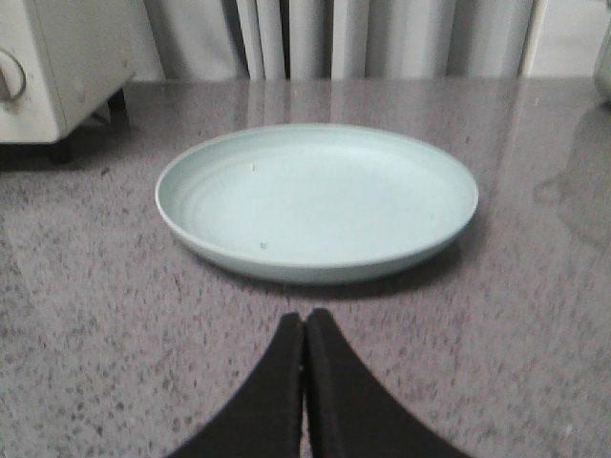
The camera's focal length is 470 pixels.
Q: What depth does the camera see pixel (315, 297) at in centimeters?
A: It's 24.1 centimeters away.
Q: Next: pixel (591, 236) or pixel (359, 432), which is closer to the camera?
A: Pixel (359, 432), I think.
Q: At what distance from the camera does pixel (220, 198) appear in centimeters?
A: Looks like 32.2 centimeters.
